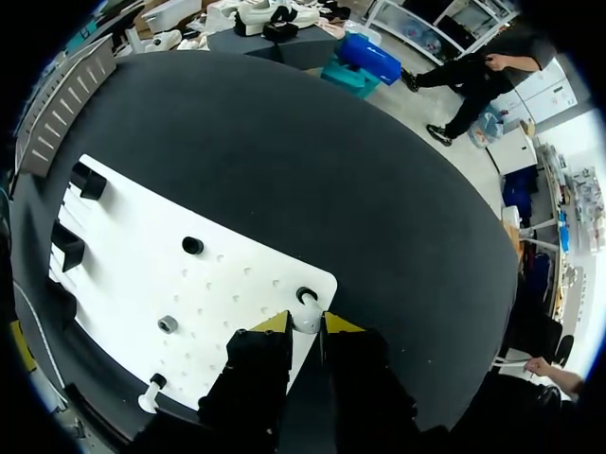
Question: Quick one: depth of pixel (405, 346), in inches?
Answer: approx. 6.0in

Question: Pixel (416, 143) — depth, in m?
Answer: approx. 0.177m

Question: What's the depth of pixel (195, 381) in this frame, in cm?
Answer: approx. 10.6cm

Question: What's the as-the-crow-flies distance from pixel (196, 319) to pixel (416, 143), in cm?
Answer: approx. 25.9cm

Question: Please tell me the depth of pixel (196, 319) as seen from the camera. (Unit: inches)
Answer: approx. 4.5in

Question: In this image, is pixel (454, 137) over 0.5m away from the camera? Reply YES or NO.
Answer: YES

